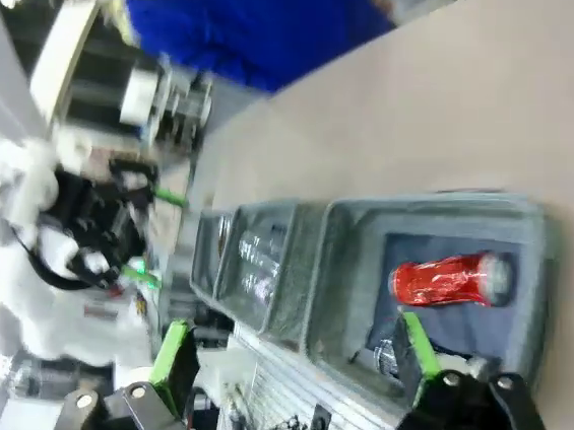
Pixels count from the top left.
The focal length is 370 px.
### How far is point (393, 166) from me, looking through this camera?
A) 84.4 cm
B) 30.8 cm
C) 51.0 cm
C)

### Is the camera more than 120 cm away from the basket seen at (334, 271)?
A) No
B) Yes
A)

### camera to point (305, 395) distance pls
A) 130.8 cm
B) 215.1 cm
C) 79.5 cm
C)

### Point (316, 221) closer than 100 cm to the lens?
A) No
B) Yes
B)

### Looking at this photo, would you say point (126, 139) is nearer to the camera than point (267, 133)?
A) Yes
B) No
B)

